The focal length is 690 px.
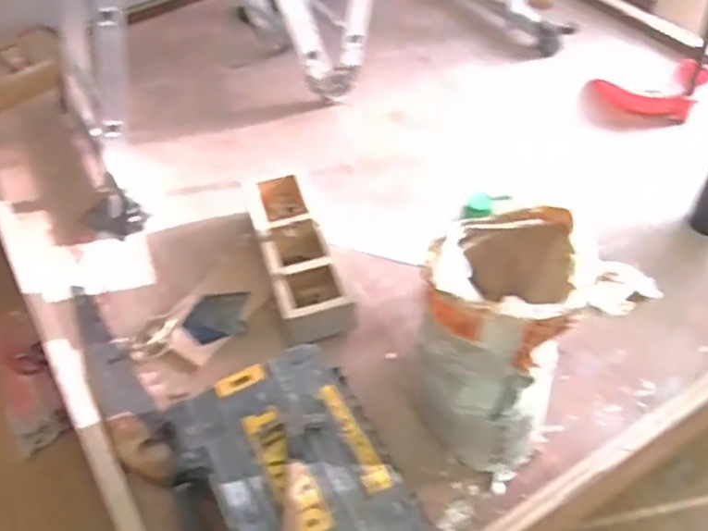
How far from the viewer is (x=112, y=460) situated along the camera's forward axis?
119.7 centimetres

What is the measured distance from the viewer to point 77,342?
54.85 inches

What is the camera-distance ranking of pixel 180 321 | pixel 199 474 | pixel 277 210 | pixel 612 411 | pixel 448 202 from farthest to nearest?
pixel 448 202 → pixel 277 210 → pixel 180 321 → pixel 612 411 → pixel 199 474

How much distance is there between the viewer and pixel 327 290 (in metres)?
1.389

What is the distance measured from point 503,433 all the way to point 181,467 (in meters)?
0.509

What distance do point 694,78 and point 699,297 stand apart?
58.1 cm

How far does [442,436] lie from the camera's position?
4.053ft

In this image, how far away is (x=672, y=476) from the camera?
146.1cm

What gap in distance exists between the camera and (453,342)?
970 mm

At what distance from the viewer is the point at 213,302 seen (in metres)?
1.436

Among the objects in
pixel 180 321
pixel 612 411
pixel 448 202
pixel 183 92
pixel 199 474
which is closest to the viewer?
pixel 199 474

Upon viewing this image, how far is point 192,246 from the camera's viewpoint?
155.4 cm

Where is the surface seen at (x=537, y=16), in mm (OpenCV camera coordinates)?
(527, -718, 1988)

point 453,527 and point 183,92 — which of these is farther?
point 183,92

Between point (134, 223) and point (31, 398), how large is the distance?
52.3 cm

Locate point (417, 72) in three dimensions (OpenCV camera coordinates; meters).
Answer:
(0.182, -0.551, 1.965)

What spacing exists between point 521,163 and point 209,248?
0.820 metres

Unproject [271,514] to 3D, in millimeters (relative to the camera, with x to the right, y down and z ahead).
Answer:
(-121, 366, 1006)

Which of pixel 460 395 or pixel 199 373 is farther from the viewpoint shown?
pixel 199 373

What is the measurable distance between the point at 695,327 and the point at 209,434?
0.996 m

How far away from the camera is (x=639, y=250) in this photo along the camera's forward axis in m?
1.479

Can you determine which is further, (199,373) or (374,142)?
(374,142)

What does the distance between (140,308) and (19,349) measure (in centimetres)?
35.7
